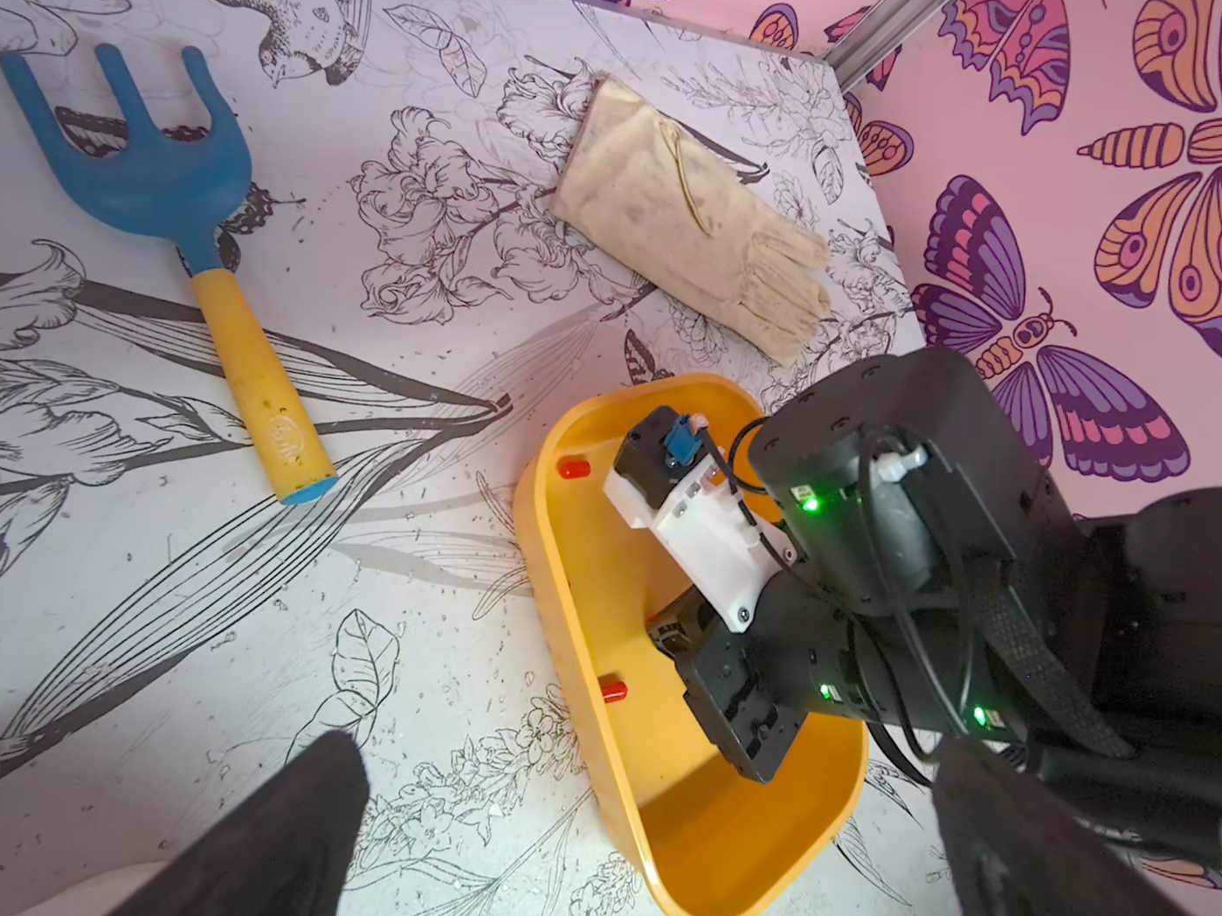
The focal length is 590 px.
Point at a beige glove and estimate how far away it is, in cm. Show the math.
Location: (655, 199)
Endpoints: (576, 140), (825, 316)
Span in the image = √((825 - 576)² + (316 - 140)²) = 305 px
Actual span ≈ 24.1 cm
Depth = focal length · actual span / span in the image = 590 · 24.1 / 305 = 46.6 cm
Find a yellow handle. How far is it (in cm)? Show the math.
Location: (300, 469)
Endpoints: (202, 272), (313, 498)
Span in the image = √((313 - 202)² + (498 - 272)²) = 252 px
Actual span ≈ 10.4 cm
Depth = focal length · actual span / span in the image = 590 · 10.4 / 252 = 24.3 cm
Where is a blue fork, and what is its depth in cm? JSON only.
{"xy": [166, 189], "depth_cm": 25.6}
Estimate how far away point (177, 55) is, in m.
0.289
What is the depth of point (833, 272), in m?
0.551
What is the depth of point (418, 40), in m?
0.367
